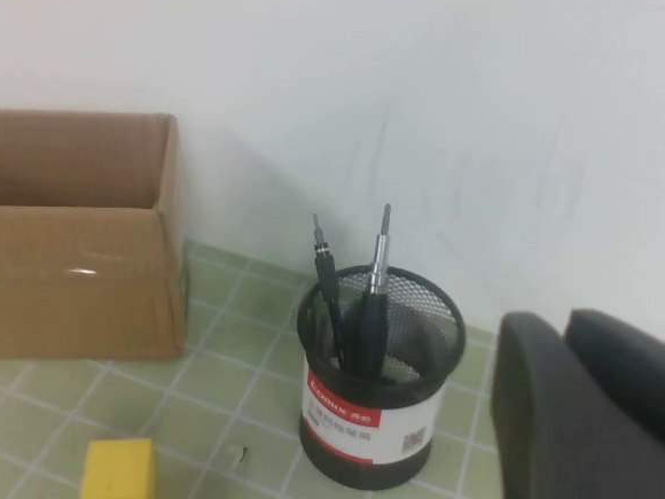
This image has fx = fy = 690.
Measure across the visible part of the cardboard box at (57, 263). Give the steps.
Real size ≈ 20.3 cm
Endpoints: (57, 112), (57, 357)
Size in pixels = 357 - 112 = 245 px
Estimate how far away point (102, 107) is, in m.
0.616
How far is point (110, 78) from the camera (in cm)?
59.5
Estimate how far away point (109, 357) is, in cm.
56.4
